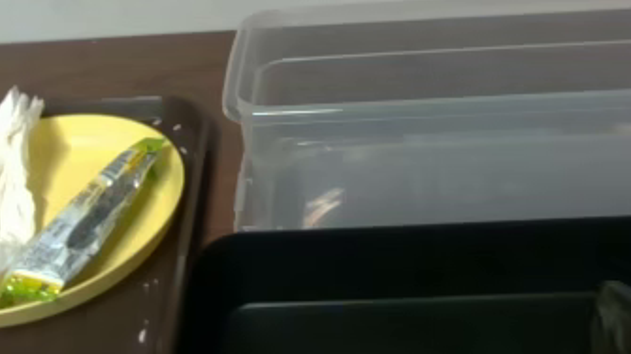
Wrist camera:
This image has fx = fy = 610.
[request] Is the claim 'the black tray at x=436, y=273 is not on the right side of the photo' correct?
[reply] No.
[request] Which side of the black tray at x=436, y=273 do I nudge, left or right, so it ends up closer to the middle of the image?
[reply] Right.
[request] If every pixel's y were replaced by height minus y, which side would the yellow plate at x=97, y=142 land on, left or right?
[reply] Left.
